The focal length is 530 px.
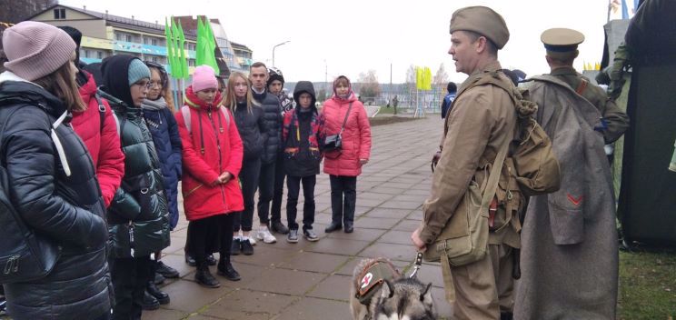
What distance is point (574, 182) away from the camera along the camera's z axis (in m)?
3.47

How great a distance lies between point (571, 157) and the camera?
3.48m

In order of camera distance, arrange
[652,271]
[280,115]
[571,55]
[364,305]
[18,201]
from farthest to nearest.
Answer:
1. [280,115]
2. [652,271]
3. [571,55]
4. [364,305]
5. [18,201]

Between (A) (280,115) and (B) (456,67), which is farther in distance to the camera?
(A) (280,115)

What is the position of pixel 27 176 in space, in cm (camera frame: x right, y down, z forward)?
(-125, 7, 214)

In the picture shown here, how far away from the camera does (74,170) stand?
7.82ft

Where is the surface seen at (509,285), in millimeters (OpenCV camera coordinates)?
(962, 701, 2969)

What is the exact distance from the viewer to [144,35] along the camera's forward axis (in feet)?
230

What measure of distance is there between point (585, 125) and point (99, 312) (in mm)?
3165

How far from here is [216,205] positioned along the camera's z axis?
15.8 ft

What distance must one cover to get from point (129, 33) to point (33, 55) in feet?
240

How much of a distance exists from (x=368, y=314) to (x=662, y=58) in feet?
13.0

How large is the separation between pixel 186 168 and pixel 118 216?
1247mm

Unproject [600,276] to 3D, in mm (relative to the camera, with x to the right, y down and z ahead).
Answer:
(1751, 780, 3531)

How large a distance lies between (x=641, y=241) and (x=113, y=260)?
17.2 ft

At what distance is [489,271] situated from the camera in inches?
105

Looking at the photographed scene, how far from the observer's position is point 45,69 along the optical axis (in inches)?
95.3

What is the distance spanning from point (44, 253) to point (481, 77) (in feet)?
7.10

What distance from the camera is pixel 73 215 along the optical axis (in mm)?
2279

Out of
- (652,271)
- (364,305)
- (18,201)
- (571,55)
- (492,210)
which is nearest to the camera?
(18,201)

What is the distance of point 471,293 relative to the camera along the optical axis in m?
2.68

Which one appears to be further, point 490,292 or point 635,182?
point 635,182

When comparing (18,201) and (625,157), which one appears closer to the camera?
(18,201)
